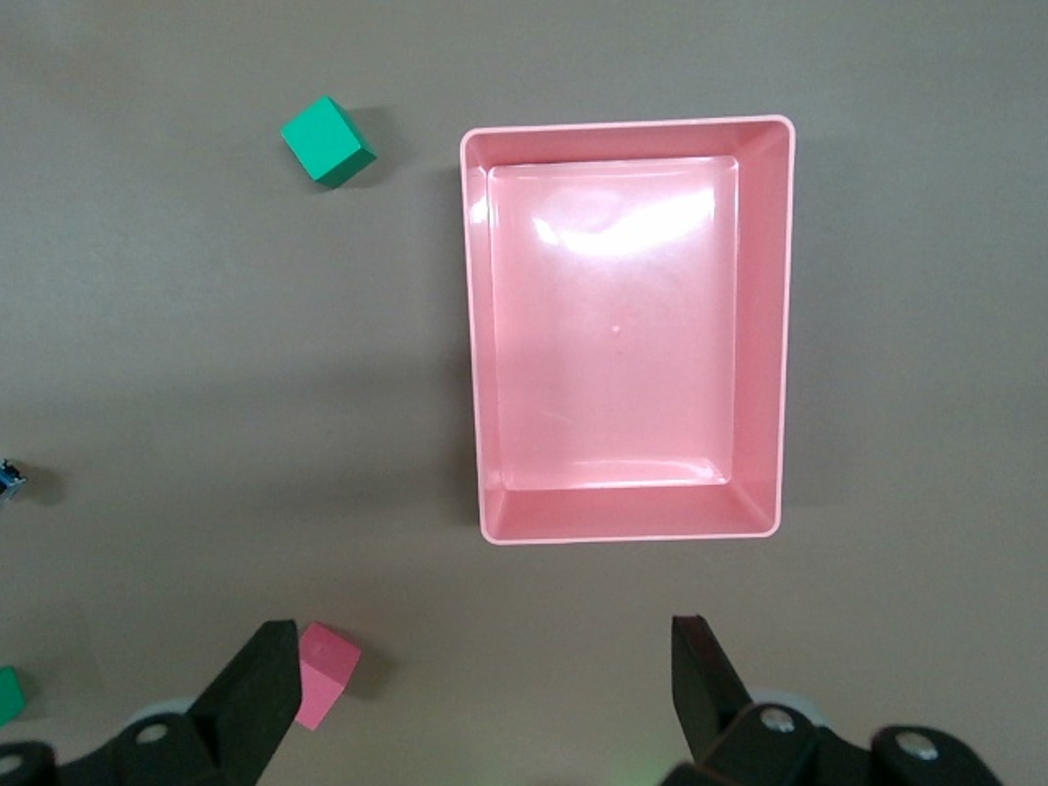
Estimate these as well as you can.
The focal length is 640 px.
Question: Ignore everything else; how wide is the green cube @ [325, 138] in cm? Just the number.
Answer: 5

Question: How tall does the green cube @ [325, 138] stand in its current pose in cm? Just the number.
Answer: 5

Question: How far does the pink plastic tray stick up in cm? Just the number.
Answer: 9

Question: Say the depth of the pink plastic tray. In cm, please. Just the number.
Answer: 57

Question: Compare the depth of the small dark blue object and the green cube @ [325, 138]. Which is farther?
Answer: small dark blue object

